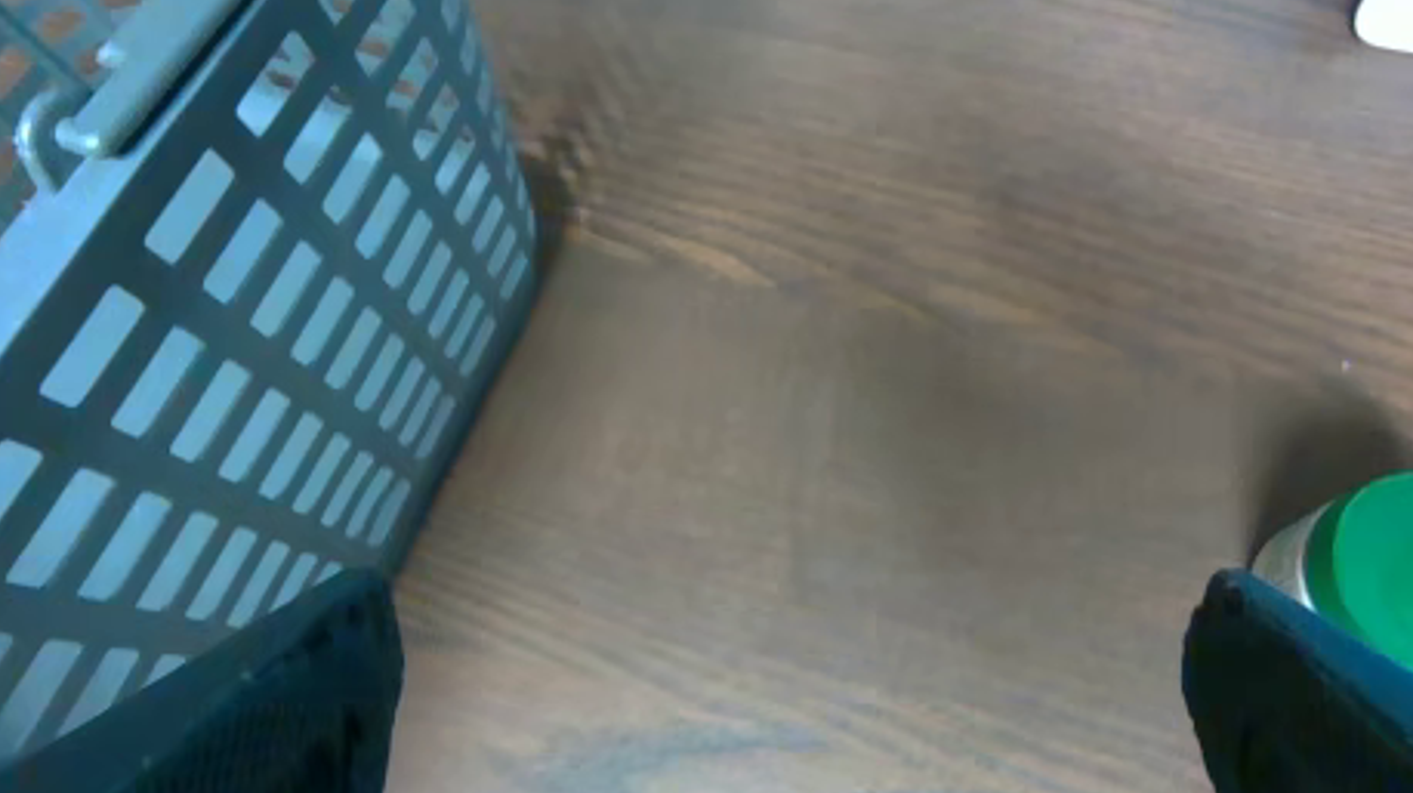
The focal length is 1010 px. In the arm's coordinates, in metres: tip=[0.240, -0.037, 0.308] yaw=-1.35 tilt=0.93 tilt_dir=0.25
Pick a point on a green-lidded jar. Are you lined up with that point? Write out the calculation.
Green-lidded jar: at (1411, 560)
Going straight down, the gripper lands at: (813, 748)
Offset right in the picture: about 0.193 m
Offset up in the picture: about 0.052 m
Picture right, in the arm's axes = (cos(yaw), sin(yaw)) = (cos(-1.35), sin(-1.35)) = (0.219, -0.976)
Picture up, in the arm's axes = (-sin(yaw), cos(yaw)) = (0.976, 0.219)
Move = offset right * picture right + offset up * picture up = 0.193 * (0.219, -0.976) + 0.052 * (0.976, 0.219) = (0.093, -0.177) m
Goal = tip + move = (0.240, -0.037) + (0.093, -0.177) = (0.333, -0.214) m
Length of the move = sqrt(0.093^2 + (-0.177)^2) = 0.200 m
Lined up (within 0.02 m)? 0.200 >= 0.02, so no
